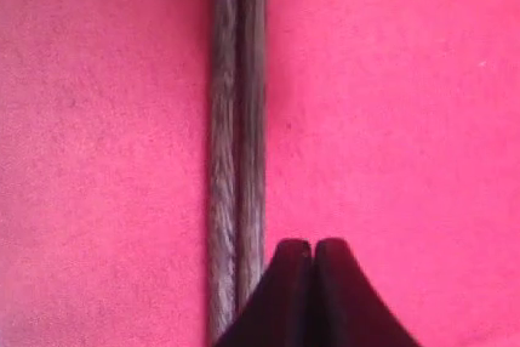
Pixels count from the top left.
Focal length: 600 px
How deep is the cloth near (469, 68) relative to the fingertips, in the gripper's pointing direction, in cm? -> ~5.1 cm.
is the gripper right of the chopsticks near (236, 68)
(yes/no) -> Yes.
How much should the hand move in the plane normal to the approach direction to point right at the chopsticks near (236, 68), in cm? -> Left: 1.7 cm / up: 3.1 cm.
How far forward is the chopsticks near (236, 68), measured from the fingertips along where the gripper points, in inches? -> ~1.7 in.
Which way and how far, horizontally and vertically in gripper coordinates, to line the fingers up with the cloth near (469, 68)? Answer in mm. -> Right: 44 mm / up: 29 mm.
